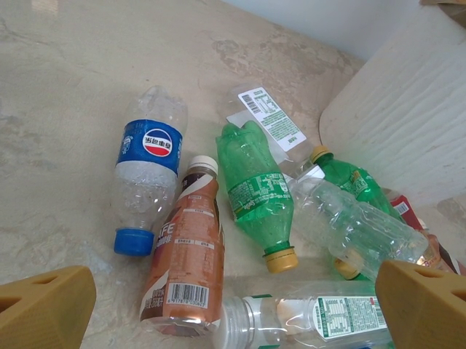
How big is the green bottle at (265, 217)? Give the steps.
Real size ≈ 15.1 cm
Edge pixels: (240, 128), (281, 271)
Apparent size = √((281 - 240)² + (271 - 128)²) = 149 px
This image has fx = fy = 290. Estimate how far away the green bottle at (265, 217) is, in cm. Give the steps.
Distance = focal length · real size / apparent size = 290 · 15.1 / 149 = 29.4 cm
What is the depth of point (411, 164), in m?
0.34
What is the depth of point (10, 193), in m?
0.23
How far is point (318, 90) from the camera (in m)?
0.52
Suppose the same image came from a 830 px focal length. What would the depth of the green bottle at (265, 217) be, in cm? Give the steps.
Distance = focal length · real size / apparent size = 830 · 15.1 / 149 = 84.1 cm
